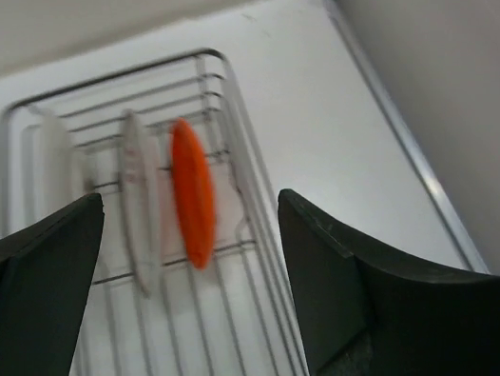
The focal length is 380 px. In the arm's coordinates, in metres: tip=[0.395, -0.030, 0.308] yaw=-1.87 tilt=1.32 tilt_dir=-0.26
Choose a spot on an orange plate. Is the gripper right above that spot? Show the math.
Orange plate: at (189, 149)
Where the gripper would land: (235, 281)
Error right in the image: about -0.026 m
Error up in the image: about 0.092 m
Image right, in the arm's axes = (cos(yaw), sin(yaw)) = (cos(-1.87), sin(-1.87)) = (-0.295, -0.956)
Image up, in the arm's axes = (-sin(yaw), cos(yaw)) = (0.956, -0.295)
Move = error right * image right + error up * image up = -0.026 * (-0.295, -0.956) + 0.092 * (0.956, -0.295) = (0.096, -0.002) m
Target = tip + move = (0.395, -0.030) + (0.096, -0.002) = (0.491, -0.032) m
Distance to move = sqrt(0.096^2 + (-0.002)^2) = 0.096 m
Lined up (within 0.02 m)? 0.096 >= 0.02, so no
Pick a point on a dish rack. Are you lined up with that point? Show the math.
Dish rack: at (223, 319)
Where the gripper would land: (235, 281)
Error right in the image: about -0.014 m
Error up in the image: about -0.038 m
Image right, in the arm's axes = (cos(yaw), sin(yaw)) = (cos(-1.87), sin(-1.87)) = (-0.295, -0.956)
Image up, in the arm's axes = (-sin(yaw), cos(yaw)) = (0.956, -0.295)
Move = error right * image right + error up * image up = -0.014 * (-0.295, -0.956) + (-0.038) * (0.956, -0.295) = (-0.032, 0.025) m
Target = tip + move = (0.395, -0.030) + (-0.032, 0.025) = (0.363, -0.005) m
Distance to move = sqrt((-0.032)^2 + 0.025^2) = 0.041 m
Lined up (within 0.02 m)? 0.041 >= 0.02, so no
